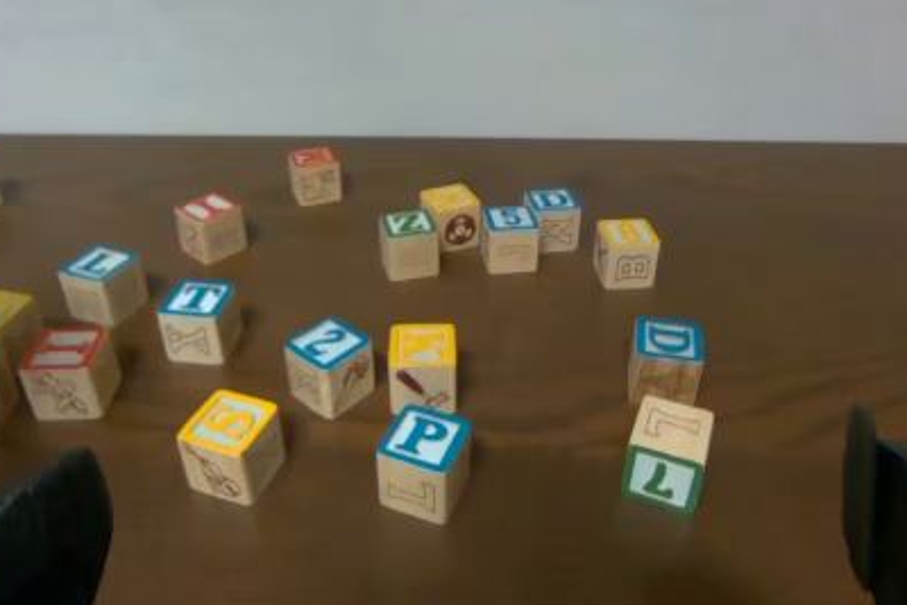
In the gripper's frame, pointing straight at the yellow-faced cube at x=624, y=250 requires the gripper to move down.
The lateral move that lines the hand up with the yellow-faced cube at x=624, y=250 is 8.8 centimetres right.
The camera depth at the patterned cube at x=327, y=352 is 33.5 centimetres.
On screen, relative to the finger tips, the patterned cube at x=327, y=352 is higher.
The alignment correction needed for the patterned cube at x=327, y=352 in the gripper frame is 6.6 centimetres left and 11.1 centimetres down.
